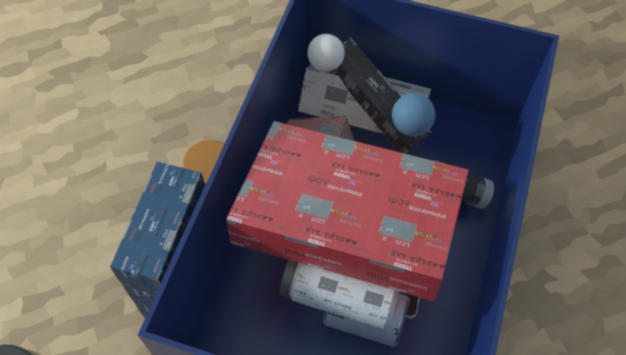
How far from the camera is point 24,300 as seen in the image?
3.516ft

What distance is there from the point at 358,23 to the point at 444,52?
14.7cm

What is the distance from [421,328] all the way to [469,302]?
0.086 m

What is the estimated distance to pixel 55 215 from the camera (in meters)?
1.142

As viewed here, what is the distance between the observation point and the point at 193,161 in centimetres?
106.1

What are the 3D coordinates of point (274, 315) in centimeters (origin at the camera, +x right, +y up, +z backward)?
(-5.7, -20.6, -105.5)

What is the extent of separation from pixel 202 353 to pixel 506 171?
614 millimetres

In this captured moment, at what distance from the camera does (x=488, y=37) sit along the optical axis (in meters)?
1.075

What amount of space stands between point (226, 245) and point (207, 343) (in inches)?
5.82

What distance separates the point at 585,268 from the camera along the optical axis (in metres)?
1.092

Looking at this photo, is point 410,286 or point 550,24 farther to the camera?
point 550,24

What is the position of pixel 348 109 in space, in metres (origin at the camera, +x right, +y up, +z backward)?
(0.058, 0.111, -1.158)

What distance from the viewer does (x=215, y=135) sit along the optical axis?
3.986 ft

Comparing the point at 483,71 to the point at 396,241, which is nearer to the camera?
the point at 396,241

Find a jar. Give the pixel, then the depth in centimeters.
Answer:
(339, 294), 92.5 centimeters

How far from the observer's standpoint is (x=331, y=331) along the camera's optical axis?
3.420 ft

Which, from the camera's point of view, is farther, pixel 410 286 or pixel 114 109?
pixel 114 109

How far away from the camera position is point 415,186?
93.7 cm
